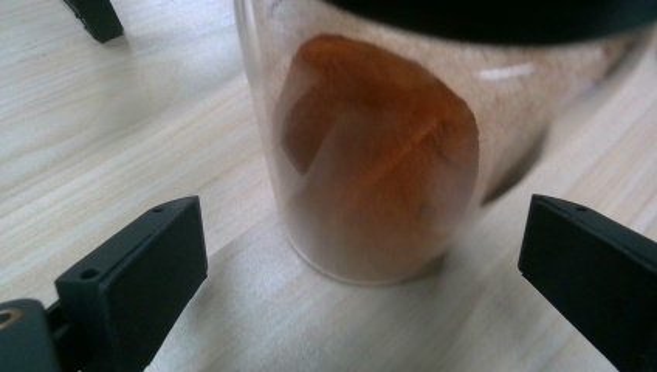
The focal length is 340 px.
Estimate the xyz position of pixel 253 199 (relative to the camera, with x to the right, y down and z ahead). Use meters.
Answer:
(-0.030, 0.005, 0.133)

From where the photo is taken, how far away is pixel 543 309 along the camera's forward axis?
120mm

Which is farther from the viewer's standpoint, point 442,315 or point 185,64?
point 185,64

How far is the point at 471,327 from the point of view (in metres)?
0.116

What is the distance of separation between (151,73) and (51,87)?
0.042 metres

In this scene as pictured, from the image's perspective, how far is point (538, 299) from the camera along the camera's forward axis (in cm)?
12.1

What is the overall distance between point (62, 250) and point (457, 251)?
0.144 meters

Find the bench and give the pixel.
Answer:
(96,19)

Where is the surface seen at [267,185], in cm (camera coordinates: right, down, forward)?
(-2.5, 0.0, 13.6)

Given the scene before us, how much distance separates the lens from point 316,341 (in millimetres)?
110

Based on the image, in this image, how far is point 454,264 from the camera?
4.96 inches

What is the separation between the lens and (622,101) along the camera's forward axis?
0.174 m

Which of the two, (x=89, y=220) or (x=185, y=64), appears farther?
(x=185, y=64)

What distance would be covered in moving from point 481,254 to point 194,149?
123 mm

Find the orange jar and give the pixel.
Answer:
[378,155]

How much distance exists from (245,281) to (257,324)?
15 millimetres

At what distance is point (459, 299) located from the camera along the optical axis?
0.394ft

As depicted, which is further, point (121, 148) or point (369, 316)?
point (121, 148)

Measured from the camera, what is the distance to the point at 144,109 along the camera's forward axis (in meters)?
0.149
